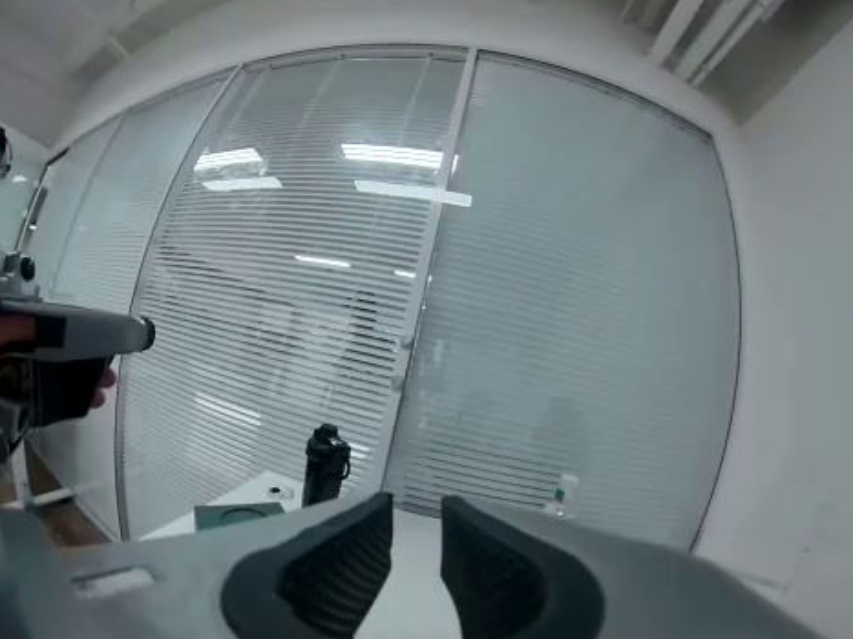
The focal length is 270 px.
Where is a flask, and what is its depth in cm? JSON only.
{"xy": [324, 462], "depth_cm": 48.9}
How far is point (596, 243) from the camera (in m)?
0.664
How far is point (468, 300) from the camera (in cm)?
69.7
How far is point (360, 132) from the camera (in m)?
0.773
